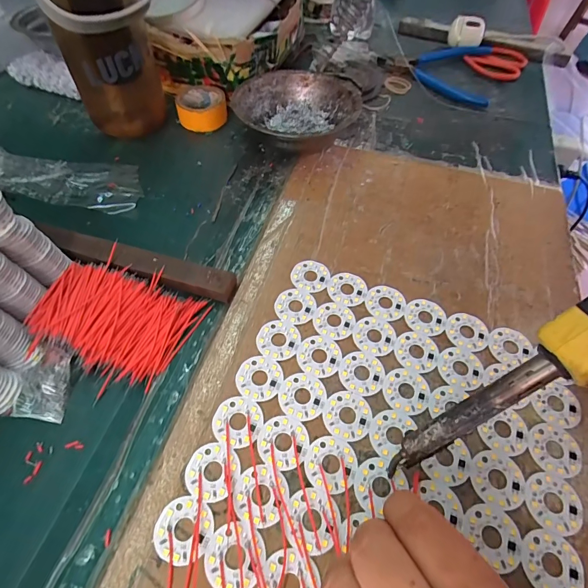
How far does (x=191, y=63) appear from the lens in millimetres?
405

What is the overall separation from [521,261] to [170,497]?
0.32 m

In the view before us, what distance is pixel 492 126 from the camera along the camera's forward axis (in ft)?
1.42

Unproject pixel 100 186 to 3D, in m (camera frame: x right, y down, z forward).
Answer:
(-0.183, -0.102, 0.351)

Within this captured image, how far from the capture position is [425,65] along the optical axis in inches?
19.21

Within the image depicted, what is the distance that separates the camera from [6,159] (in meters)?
0.37

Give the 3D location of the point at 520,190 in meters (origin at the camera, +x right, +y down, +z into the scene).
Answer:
(0.223, -0.102, 0.364)

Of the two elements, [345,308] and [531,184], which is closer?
[345,308]

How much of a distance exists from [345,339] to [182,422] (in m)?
0.12

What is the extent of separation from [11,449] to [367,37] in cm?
65.3

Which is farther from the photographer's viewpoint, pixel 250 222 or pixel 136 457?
pixel 250 222

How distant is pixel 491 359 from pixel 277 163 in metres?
0.27

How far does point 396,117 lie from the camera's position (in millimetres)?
431

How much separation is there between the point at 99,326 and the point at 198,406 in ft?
0.30

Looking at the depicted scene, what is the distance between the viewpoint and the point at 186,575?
18.8 cm

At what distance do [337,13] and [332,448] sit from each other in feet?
2.11

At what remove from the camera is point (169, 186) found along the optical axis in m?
0.35

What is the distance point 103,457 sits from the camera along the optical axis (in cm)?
22.2

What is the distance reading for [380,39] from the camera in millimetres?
595

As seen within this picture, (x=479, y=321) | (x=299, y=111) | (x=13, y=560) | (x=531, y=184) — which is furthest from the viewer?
(x=299, y=111)

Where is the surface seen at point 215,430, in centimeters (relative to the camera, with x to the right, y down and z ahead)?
(-4.8, 8.4, 22.6)

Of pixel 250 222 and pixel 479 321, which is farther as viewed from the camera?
pixel 250 222

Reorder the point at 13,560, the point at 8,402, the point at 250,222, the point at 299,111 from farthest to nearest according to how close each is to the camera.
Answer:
the point at 299,111
the point at 250,222
the point at 8,402
the point at 13,560
